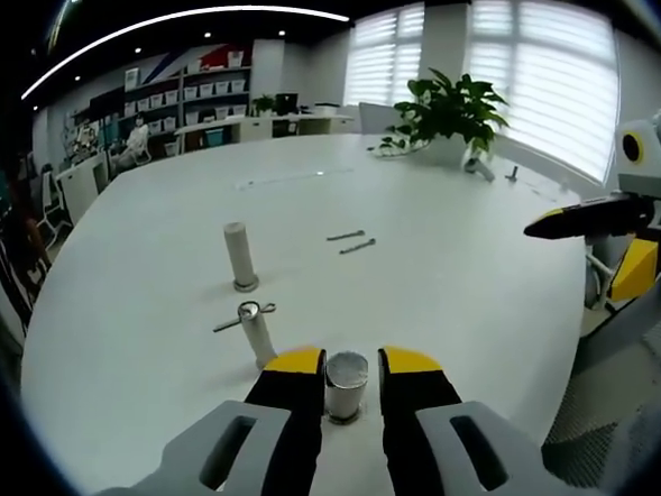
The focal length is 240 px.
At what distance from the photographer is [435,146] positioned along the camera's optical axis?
0.727 meters

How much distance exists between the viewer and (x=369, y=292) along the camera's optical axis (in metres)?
0.227

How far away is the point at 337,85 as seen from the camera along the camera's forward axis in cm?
384.9

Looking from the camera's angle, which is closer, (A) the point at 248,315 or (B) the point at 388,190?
(A) the point at 248,315

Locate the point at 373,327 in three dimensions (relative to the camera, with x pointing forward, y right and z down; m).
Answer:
(0.191, 0.035, 0.067)

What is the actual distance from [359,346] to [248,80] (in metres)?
5.521

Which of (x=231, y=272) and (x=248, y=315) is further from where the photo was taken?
(x=231, y=272)

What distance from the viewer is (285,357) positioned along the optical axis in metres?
0.095

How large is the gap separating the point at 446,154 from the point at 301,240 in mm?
703

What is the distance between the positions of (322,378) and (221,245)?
0.244m

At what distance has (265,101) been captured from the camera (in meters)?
2.721

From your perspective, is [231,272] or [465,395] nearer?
[465,395]

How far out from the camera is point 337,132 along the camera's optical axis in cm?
299.4

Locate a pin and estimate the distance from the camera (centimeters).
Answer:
[346, 385], 8.9 centimeters

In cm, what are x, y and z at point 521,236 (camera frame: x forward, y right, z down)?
(34.1, 35.7, -2.2)

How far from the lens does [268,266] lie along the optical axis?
253 mm

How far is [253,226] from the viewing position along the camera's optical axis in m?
0.323

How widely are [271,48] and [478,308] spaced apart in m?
5.939
